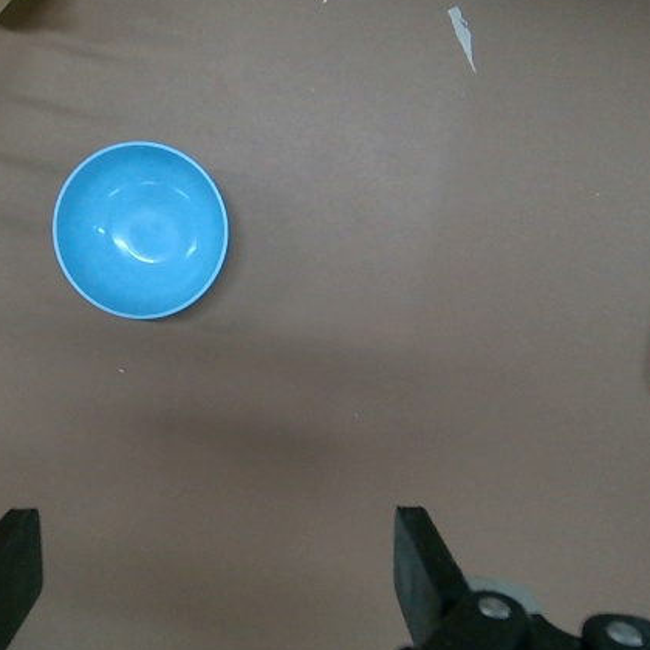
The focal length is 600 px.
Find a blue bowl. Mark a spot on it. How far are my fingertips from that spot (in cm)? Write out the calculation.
Where the fingertips would meet: pixel (219, 519), depth ≈ 16.4 cm
Blue bowl: pixel (140, 228), depth ≈ 49.8 cm
Forward = object depth − fingertip depth = 49.8 − 16.4 = 33.4 cm
Right of the fingertips ≈ -8.7 cm
Down from the fingertips ≈ -11.6 cm
Straight-line distance = √(forward² + right² + down²) = √(33.4² + (-8.7)² + (-11.6)²) = 36.4 cm
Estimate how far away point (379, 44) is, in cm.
49.1
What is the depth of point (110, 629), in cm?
54.7
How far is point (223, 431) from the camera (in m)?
0.526
